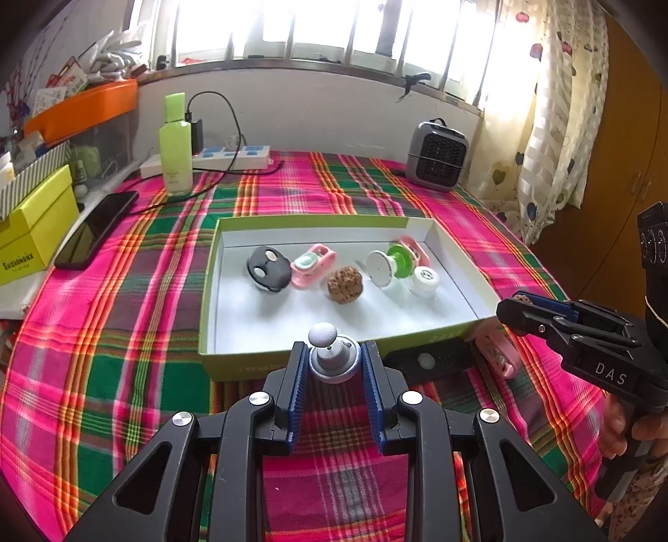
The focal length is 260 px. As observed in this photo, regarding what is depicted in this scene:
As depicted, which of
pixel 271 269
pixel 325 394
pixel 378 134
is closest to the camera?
pixel 325 394

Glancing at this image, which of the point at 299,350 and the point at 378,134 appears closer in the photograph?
the point at 299,350

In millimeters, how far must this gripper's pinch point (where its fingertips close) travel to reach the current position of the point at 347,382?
50

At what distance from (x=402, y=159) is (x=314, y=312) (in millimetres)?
612

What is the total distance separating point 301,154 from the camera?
1.632 ft

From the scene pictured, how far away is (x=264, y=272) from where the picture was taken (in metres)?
0.201

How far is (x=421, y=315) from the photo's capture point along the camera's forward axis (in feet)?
0.719

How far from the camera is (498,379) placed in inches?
7.07

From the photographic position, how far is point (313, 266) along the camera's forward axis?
21.5 centimetres

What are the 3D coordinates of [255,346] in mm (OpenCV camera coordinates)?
(-56, 45, 174)

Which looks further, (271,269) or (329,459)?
(271,269)

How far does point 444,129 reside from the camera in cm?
38.7

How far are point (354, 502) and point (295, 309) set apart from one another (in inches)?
5.82

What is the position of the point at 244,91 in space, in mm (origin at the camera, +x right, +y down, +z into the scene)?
(-202, -437, 440)

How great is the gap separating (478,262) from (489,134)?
1.818 ft

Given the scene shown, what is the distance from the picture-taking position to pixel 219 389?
0.147 m

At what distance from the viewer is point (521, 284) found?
28.4cm

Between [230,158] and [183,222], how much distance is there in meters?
0.180

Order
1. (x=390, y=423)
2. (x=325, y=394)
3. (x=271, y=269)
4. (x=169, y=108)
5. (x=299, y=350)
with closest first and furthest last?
(x=390, y=423) → (x=299, y=350) → (x=325, y=394) → (x=271, y=269) → (x=169, y=108)

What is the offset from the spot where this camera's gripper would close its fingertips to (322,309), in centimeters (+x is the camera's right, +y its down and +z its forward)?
(-0.9, -1.4, 7.7)

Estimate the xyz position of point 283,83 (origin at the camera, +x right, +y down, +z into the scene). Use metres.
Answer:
(-0.115, -0.457, 0.449)

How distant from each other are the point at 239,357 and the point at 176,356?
2.61 inches

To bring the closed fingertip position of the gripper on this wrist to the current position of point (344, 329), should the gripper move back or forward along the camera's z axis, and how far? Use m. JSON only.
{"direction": "forward", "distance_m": 0.066}

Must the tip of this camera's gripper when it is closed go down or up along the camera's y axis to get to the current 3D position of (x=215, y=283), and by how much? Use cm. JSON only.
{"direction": "up", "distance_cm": 3.5}

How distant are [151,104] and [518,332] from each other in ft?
2.506

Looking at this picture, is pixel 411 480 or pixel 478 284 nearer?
pixel 411 480

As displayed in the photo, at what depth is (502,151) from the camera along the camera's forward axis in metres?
0.557
